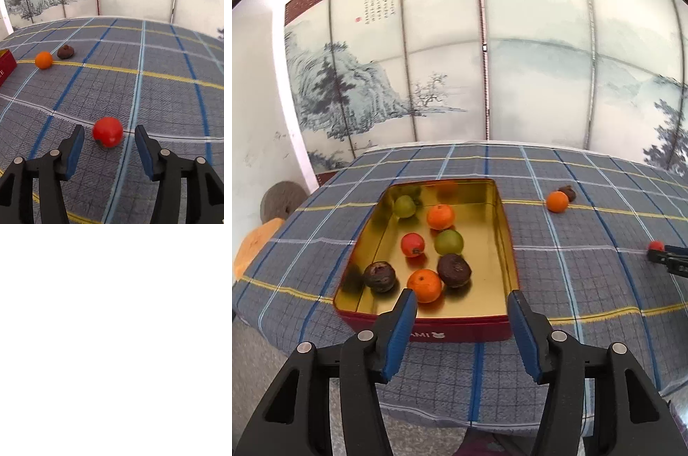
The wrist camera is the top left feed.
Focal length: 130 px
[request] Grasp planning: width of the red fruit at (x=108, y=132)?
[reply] 3.0 centimeters.
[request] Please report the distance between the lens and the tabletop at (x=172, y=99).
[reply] 17.0 centimeters.
